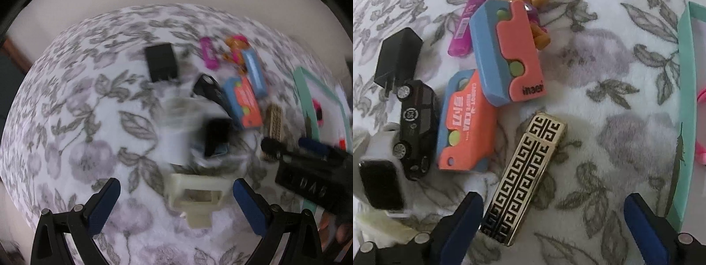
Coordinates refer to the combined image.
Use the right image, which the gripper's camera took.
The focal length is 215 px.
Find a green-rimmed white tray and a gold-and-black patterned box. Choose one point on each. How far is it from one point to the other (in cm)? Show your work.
Green-rimmed white tray: at (688, 86), depth ≈ 11.4 cm
Gold-and-black patterned box: at (526, 178), depth ≈ 11.7 cm
Difference in the image plane ≈ 11.4 cm
Depth difference = 11.7 − 11.4 = 0.3 cm
Straight-line distance = √(difference in the image plane² + depth difference²) = √(11.4² + 0.3²) = 11.4 cm
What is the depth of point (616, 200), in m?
0.12
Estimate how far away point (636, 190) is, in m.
0.12
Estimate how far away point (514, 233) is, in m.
0.11
